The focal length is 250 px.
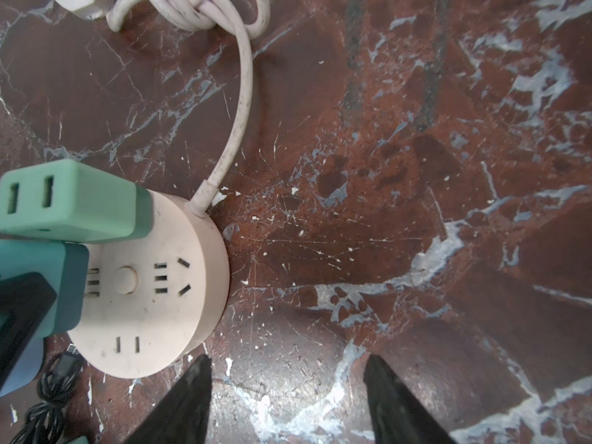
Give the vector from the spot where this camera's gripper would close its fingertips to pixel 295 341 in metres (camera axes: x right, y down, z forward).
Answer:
(0.005, 0.015, 0.054)

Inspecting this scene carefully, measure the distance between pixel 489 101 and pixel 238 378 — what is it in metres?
0.206

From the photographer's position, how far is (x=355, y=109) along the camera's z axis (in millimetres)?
152

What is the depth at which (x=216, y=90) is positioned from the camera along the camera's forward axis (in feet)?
0.555

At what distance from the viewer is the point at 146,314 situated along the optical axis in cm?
13.4

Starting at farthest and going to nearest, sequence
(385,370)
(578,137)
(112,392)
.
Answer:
(112,392), (578,137), (385,370)

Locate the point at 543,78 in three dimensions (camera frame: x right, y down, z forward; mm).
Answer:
(128, -70, 136)

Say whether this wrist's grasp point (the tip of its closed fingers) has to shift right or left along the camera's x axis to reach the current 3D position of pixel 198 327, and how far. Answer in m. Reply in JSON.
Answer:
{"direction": "left", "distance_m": 0.047}

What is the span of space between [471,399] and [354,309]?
6.9 cm

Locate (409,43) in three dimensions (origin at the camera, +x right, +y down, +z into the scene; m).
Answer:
(0.065, -0.097, 0.149)

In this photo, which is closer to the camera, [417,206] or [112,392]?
[417,206]

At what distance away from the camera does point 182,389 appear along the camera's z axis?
0.073 metres

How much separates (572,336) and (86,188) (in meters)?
0.229

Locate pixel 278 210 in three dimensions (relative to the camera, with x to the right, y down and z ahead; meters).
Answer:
(-0.011, -0.007, 0.155)

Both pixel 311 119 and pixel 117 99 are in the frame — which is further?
pixel 117 99

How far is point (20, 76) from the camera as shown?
8.03 inches

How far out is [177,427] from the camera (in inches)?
2.50

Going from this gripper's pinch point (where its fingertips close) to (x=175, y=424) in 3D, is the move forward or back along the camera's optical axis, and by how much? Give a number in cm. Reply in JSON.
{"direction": "back", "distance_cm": 3.1}

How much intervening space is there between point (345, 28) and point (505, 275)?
0.159 meters

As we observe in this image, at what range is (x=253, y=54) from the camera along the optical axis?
0.166 meters

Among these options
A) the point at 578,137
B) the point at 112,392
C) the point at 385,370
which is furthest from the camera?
the point at 112,392

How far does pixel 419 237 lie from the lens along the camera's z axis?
14.0 cm

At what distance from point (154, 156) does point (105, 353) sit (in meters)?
0.120

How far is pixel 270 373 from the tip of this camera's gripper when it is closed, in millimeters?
65

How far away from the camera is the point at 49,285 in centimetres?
10.5
